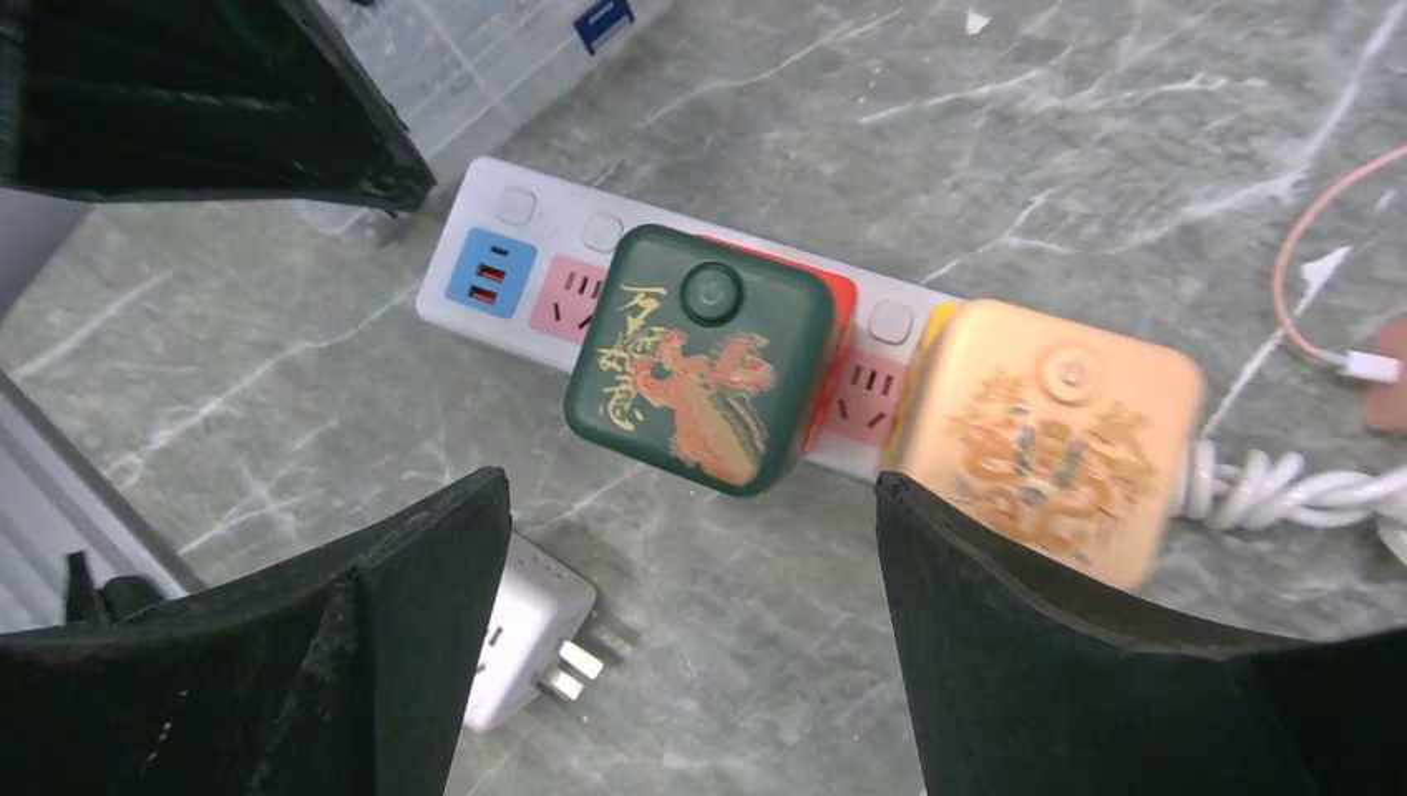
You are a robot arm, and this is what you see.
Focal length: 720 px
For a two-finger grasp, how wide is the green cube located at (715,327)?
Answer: About 58 millimeters
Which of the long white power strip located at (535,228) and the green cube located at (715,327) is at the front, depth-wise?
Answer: The green cube
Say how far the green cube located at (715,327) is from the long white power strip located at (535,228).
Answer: About 170 millimeters
